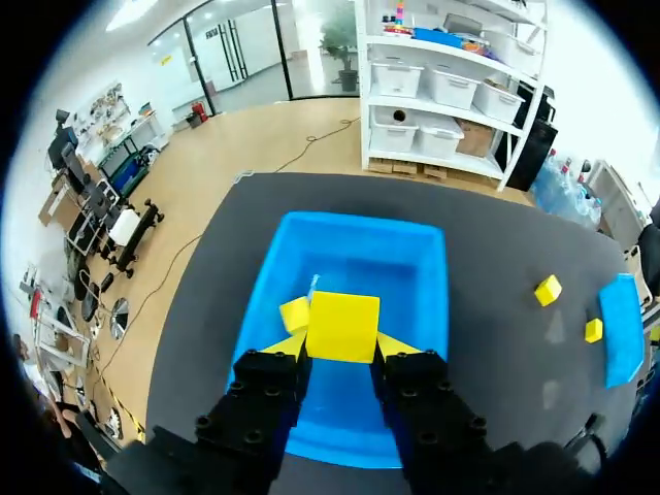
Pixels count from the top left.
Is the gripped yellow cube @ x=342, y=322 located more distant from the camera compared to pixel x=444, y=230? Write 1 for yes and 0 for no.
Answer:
0
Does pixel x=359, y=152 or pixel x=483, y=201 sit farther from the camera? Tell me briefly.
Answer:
Looks like pixel x=359, y=152.
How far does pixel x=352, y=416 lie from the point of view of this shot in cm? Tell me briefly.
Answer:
Pixel x=352, y=416 sits about 17.8 cm away.
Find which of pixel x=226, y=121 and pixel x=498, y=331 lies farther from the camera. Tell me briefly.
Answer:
That's pixel x=226, y=121.
